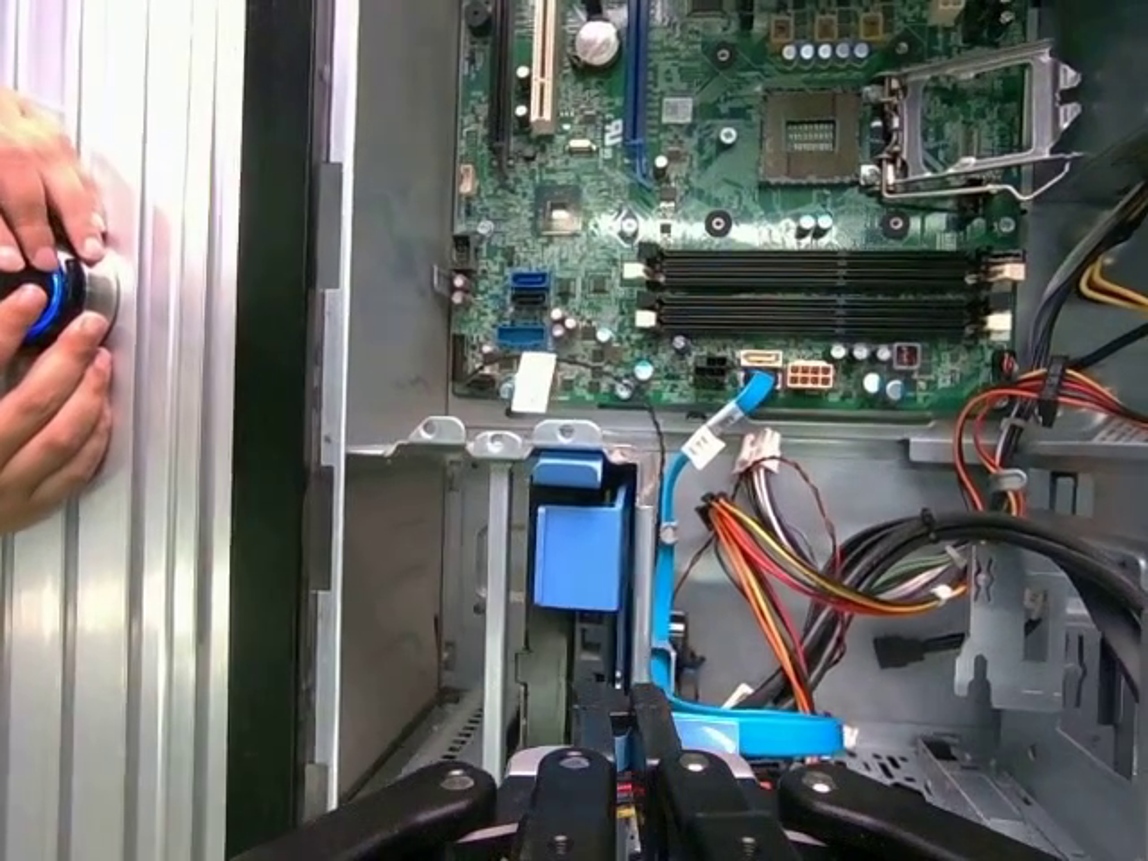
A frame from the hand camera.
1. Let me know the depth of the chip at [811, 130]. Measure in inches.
I'd say 12.0 inches.
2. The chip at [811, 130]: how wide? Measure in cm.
4.0 centimeters wide.
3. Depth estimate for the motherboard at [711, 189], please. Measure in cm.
It's roughly 31.3 centimeters from the lens.
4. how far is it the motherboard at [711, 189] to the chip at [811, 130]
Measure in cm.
Close to 4.9 centimeters.
